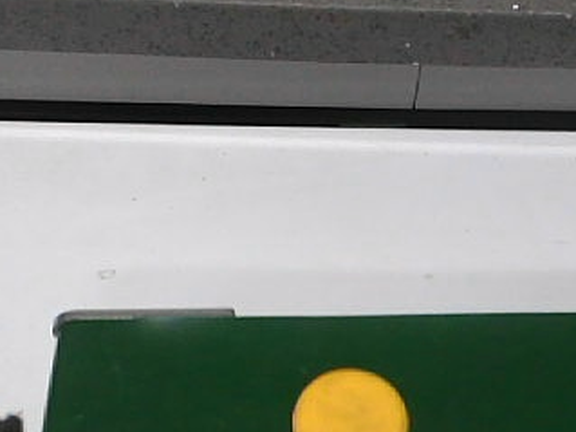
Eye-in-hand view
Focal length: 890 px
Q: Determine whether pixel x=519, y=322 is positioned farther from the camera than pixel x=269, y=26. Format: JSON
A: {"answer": false}
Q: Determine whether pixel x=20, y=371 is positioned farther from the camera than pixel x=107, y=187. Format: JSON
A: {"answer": false}
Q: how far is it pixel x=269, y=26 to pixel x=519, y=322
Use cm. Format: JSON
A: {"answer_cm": 22}
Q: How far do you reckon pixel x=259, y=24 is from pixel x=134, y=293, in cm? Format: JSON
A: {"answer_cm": 17}
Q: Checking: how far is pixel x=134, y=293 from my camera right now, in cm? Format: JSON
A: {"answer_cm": 49}
